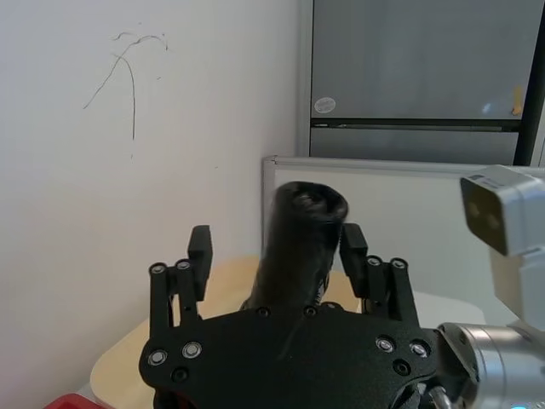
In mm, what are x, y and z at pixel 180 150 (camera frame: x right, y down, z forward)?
(-156, -95, 571)

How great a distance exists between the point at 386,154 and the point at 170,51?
2.684 ft

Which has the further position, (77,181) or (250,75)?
(250,75)

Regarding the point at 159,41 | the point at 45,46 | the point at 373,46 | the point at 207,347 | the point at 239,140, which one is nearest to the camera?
the point at 207,347

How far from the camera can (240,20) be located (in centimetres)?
70.3

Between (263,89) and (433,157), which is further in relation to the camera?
(433,157)

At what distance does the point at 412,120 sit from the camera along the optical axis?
3.530ft

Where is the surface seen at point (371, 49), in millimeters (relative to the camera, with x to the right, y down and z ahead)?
(319, -498, 1063)

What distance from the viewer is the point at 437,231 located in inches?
30.28

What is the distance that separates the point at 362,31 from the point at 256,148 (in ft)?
1.858

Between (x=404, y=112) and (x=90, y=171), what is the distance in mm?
968

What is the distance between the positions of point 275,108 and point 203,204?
1.339 ft

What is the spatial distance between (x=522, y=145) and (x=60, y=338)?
4.060 feet

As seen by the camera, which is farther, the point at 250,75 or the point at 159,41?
the point at 250,75

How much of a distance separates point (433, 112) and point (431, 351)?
1.107 meters

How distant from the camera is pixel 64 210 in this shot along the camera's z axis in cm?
38.5

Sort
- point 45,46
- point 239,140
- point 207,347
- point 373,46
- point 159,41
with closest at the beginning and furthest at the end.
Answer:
point 207,347 < point 45,46 < point 159,41 < point 239,140 < point 373,46

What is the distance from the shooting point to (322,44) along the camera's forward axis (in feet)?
3.610

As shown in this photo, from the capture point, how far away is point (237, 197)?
782 mm

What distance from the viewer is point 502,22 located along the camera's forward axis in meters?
0.954

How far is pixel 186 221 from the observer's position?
0.608m

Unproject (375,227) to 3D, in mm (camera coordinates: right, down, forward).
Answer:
(249, 51, 808)

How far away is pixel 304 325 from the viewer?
11.8cm
